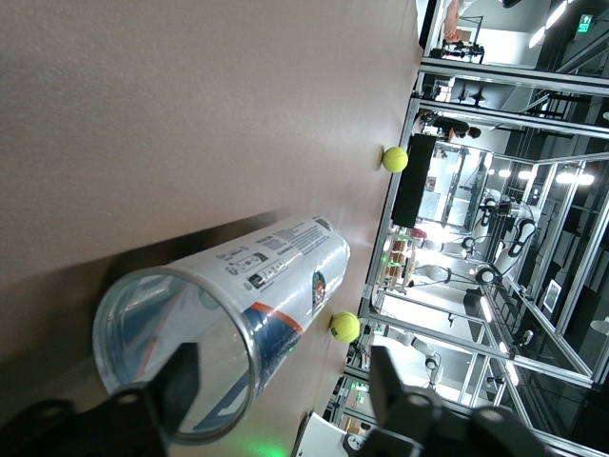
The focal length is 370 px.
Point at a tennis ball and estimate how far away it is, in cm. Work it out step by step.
Position in the image: (394, 157)
Endpoints: (395, 147), (395, 171)
Apparent size = 171 - 147 = 24 px
Real size ~ 6.5 cm
Depth = focal length * real size / apparent size = 370 * 6.5 / 24 = 100.2 cm
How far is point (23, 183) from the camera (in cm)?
11.2
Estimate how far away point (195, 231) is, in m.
0.21
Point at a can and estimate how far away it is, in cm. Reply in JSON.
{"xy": [244, 297], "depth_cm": 15.7}
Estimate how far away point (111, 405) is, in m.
0.11
